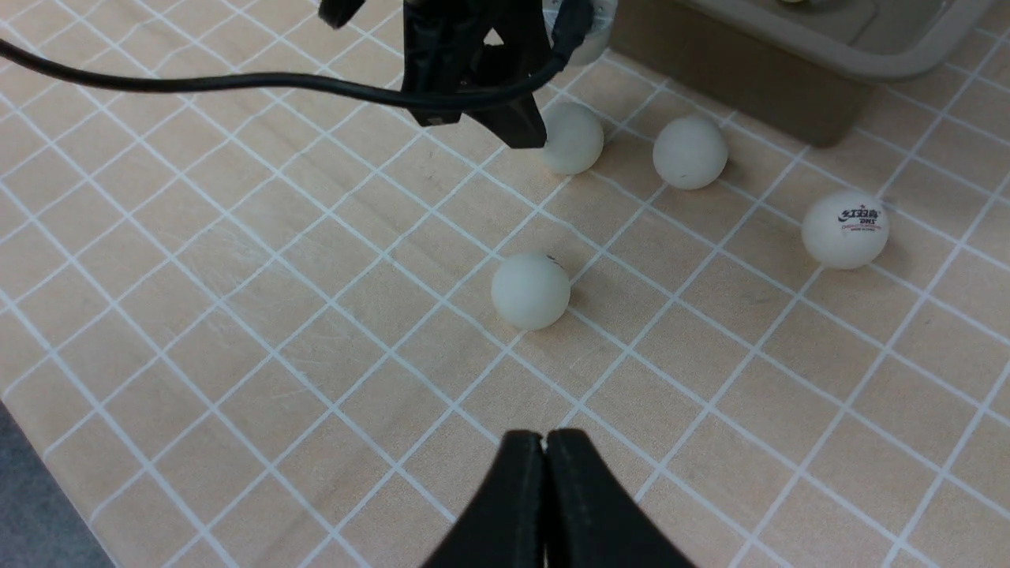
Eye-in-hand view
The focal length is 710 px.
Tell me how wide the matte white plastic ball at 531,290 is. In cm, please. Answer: 3.9 centimeters
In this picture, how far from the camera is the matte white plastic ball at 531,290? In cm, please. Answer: 34.6 centimeters
